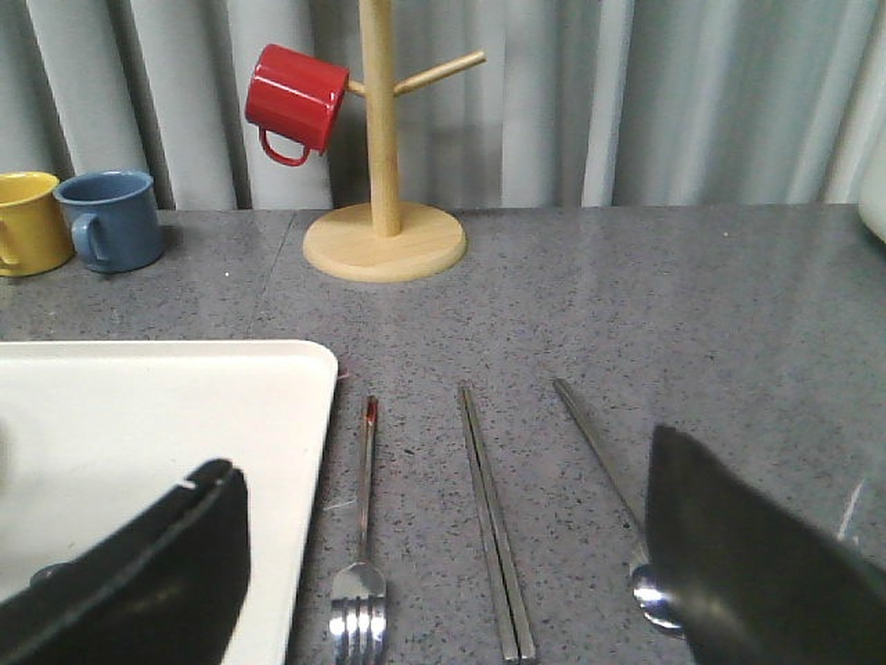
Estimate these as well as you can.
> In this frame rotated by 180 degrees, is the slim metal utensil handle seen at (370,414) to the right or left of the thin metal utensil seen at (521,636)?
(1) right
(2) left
(1) right
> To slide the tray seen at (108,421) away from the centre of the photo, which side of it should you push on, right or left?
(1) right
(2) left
(1) right
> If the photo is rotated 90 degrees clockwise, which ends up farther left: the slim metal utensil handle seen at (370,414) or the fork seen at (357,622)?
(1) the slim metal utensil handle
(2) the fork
(2) the fork
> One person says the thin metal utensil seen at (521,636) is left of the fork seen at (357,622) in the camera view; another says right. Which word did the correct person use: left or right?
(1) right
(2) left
(1) right
